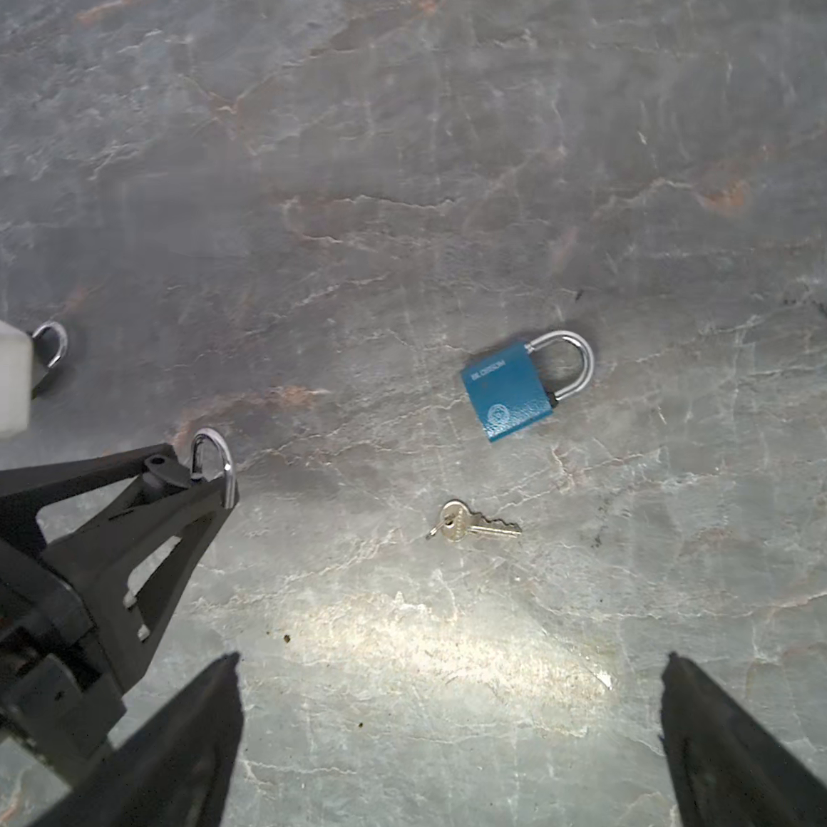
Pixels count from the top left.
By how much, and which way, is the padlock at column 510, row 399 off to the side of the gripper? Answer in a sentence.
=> The left/right gap between the gripper fingers and the padlock at column 510, row 399 measures 3 centimeters right.
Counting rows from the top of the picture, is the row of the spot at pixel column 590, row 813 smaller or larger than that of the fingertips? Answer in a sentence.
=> The row number is larger for the spot at pixel column 590, row 813.
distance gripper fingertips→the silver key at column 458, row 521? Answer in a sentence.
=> The gap from the gripper tips to the silver key at column 458, row 521 is around 16 centimeters.
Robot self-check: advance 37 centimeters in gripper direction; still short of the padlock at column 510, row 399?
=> no
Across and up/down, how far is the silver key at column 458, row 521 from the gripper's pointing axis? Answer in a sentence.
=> To center the silver key at column 458, row 521 on the tool axis, the gripper moves 1 centimeter right and 7 centimeters down.
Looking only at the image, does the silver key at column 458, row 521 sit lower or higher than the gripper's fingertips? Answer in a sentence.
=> In the image, the silver key at column 458, row 521 appears higher than the gripper's fingertips.
